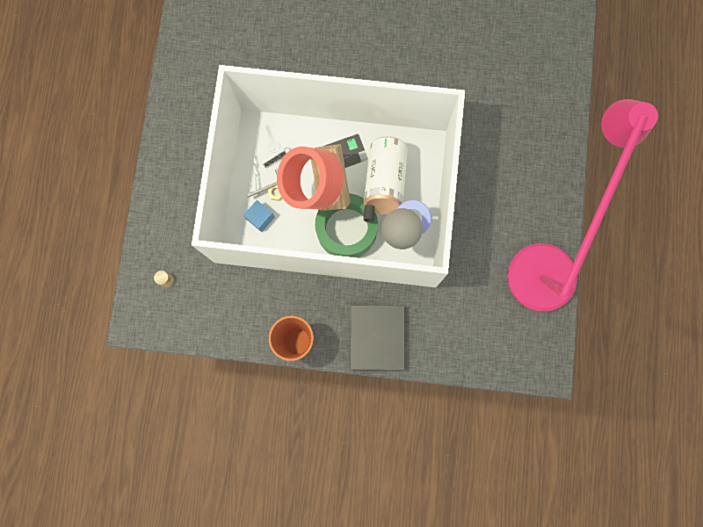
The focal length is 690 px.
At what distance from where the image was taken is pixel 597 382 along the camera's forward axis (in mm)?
1889

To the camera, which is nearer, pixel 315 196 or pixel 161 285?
pixel 315 196

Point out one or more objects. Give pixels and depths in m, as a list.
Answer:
- ball [402, 228]: 1.084 m
- cylinder [163, 278]: 1.200 m
- cube [258, 215]: 1.214 m

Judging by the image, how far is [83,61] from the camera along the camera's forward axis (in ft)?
6.751

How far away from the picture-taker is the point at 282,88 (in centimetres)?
116.4

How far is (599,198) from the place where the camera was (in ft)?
6.466

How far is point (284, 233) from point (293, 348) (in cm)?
20.7

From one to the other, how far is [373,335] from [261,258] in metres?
0.239

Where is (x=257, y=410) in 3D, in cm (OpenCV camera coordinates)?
(-25.6, 40.3, 188.8)

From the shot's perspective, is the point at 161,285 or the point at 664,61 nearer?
the point at 161,285

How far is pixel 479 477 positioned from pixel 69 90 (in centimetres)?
161.3

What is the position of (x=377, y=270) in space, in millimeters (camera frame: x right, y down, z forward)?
(42, 12, 1117)

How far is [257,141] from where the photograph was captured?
4.182 feet

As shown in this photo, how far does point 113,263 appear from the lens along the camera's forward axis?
195.9 cm

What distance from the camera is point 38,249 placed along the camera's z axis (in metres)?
1.968

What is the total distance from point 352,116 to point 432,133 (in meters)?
0.151

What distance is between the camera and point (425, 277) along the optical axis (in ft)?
3.684

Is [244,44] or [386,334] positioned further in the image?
[244,44]
